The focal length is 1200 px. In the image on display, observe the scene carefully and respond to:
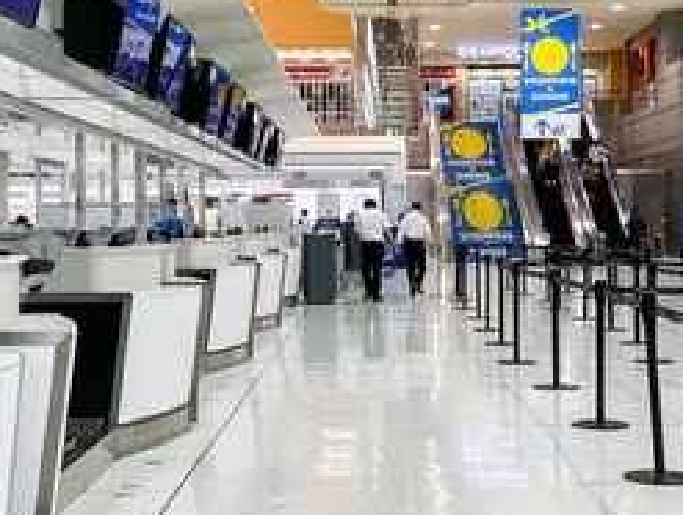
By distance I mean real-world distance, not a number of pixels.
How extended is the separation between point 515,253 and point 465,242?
1.89 meters

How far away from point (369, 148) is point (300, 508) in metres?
21.1

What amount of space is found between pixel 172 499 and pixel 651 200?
1100 inches

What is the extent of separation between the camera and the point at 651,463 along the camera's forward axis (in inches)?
249

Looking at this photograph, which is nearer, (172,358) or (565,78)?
(172,358)

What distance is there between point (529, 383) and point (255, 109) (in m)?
9.32

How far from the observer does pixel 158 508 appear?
531cm

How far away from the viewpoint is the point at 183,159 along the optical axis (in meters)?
18.7

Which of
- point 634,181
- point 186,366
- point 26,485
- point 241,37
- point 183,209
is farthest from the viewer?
point 634,181

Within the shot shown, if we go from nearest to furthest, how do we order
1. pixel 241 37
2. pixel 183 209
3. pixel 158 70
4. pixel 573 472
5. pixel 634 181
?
1. pixel 573 472
2. pixel 158 70
3. pixel 241 37
4. pixel 183 209
5. pixel 634 181

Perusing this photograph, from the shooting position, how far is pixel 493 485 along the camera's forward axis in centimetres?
576

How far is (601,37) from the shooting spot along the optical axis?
3421 cm

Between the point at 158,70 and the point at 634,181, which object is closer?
the point at 158,70

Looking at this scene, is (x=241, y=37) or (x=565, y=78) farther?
(x=565, y=78)

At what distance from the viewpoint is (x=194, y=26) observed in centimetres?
1259

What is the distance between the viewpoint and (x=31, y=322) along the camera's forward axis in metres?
4.63

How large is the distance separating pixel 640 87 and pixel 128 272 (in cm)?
2852

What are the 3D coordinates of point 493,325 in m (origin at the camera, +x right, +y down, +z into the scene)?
(1.88, 0.86, 15.08)

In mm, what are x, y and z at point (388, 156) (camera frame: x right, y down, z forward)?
(1000, -2184, 26561)

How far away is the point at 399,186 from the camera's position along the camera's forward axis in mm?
29319

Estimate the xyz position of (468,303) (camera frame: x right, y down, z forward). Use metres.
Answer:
(1.96, 0.72, 18.79)

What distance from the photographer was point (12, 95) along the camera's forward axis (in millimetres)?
9430

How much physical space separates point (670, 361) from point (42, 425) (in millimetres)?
7870
